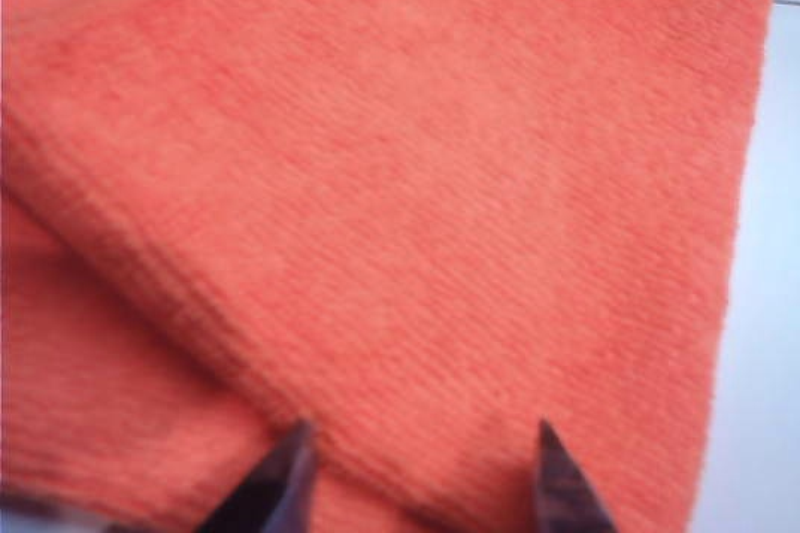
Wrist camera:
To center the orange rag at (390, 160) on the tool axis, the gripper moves 1.1 cm to the left and 1.6 cm up.
